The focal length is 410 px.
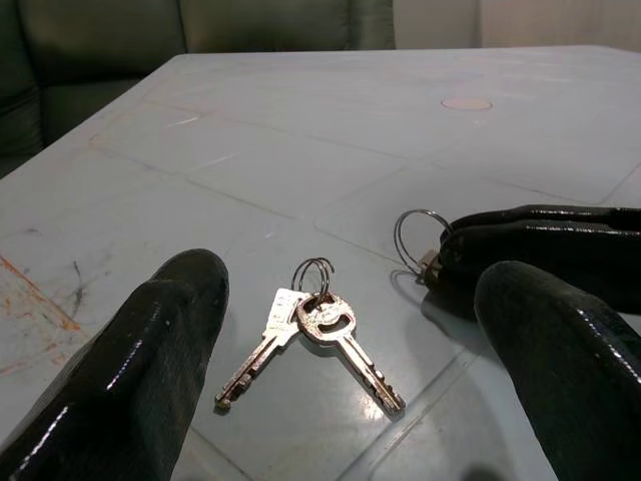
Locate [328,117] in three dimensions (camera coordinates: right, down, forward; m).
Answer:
(0.005, -0.112, 0.378)

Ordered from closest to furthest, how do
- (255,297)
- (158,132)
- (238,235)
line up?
(255,297) < (238,235) < (158,132)

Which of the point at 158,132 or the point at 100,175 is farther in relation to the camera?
the point at 158,132

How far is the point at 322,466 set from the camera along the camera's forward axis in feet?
0.34

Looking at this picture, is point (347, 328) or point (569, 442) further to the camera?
point (347, 328)

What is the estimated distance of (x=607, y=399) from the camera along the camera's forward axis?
0.199 feet

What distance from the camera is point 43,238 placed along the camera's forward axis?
0.21 meters

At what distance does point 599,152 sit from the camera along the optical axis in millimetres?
284

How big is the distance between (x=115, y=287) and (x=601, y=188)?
26.5 cm

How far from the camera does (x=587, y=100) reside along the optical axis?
0.40 metres

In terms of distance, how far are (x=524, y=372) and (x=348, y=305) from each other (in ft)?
0.26

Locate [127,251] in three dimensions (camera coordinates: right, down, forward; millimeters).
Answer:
(-96, 6, 200)

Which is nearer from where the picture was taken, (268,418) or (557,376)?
(557,376)

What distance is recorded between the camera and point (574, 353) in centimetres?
6.7

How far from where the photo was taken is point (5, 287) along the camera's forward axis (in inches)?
7.13

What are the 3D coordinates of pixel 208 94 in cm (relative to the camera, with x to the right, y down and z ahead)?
(-13.3, -16.7, 47.3)

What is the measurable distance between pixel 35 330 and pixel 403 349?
141 millimetres

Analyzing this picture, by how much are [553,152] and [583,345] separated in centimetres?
26.4

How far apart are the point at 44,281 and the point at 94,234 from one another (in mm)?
38

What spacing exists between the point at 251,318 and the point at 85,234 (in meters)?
0.12

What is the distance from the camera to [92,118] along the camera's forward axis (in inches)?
16.14

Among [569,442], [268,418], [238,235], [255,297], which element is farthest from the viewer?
[238,235]

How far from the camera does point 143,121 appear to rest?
1.287ft
